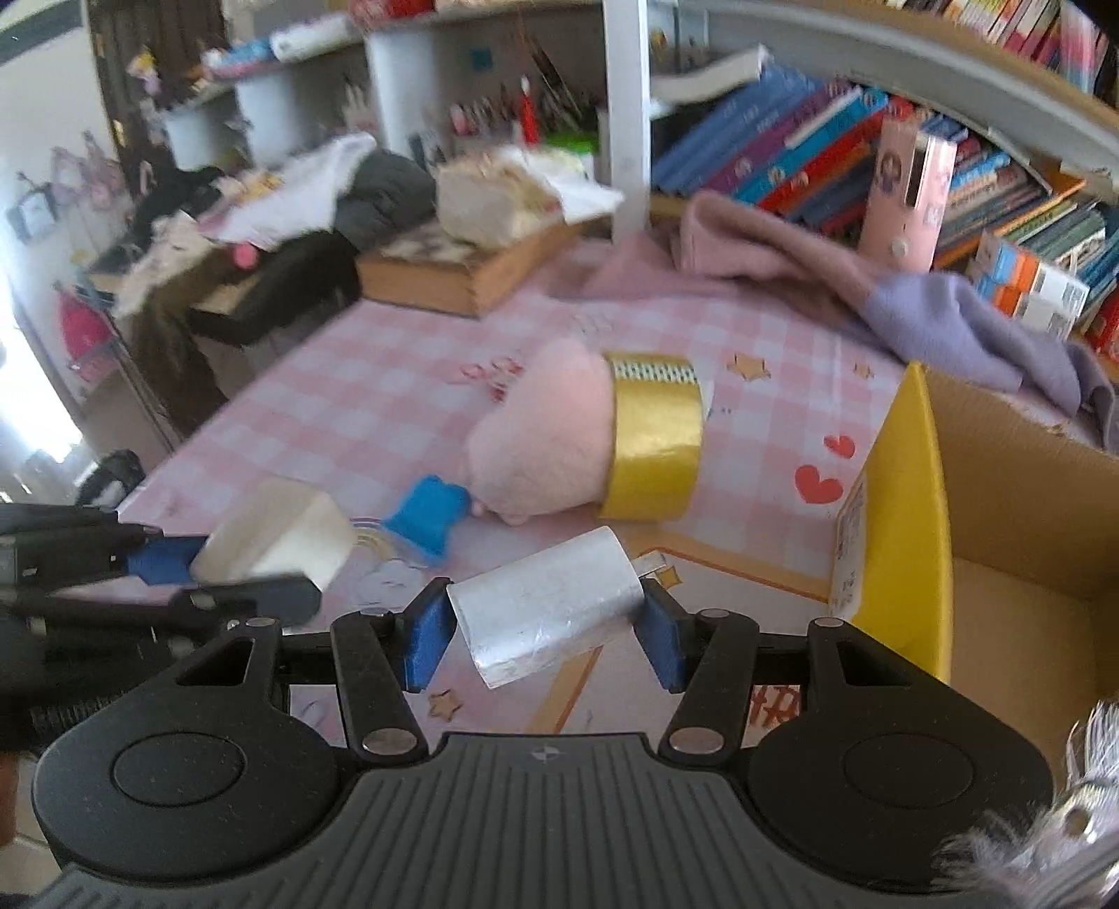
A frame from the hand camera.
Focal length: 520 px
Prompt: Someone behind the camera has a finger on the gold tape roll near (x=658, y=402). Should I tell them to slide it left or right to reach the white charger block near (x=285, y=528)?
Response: Left

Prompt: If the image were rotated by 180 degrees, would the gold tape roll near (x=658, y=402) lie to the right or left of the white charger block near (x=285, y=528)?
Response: Left

